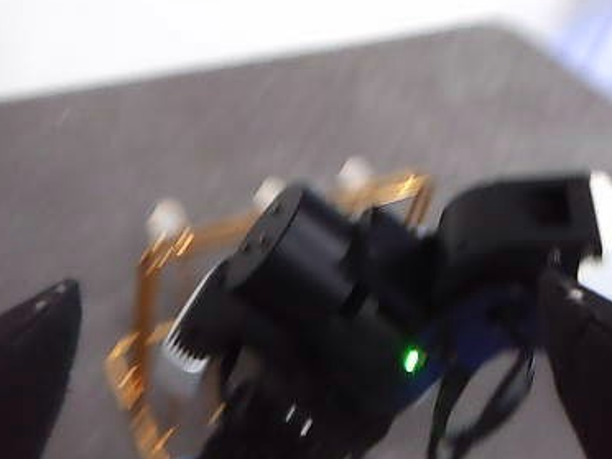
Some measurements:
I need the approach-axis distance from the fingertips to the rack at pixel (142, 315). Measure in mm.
327 mm or so.
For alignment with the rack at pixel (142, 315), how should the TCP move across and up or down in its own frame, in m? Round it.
You'd move 0.12 m left and 0.22 m down.
